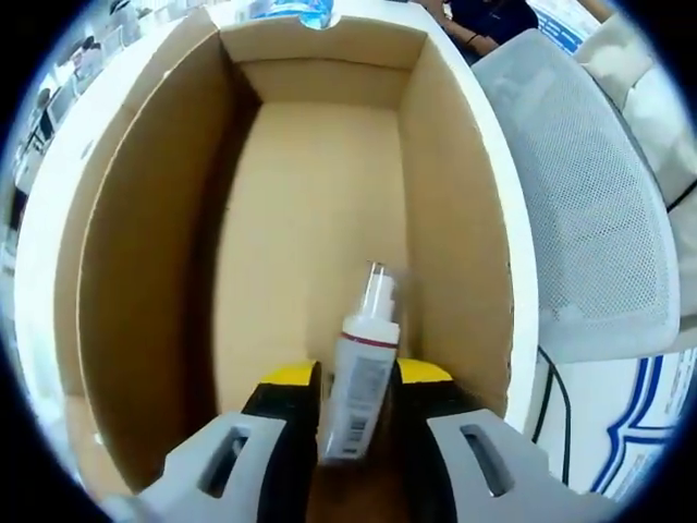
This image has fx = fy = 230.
From where the camera sits, does point column 188, row 391 lie nearer than point column 508, row 280?
nope
Locate the small white spray bottle and estimate the distance from the camera (cm).
column 368, row 338, 10.5 cm
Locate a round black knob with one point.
I can't see the round black knob here.
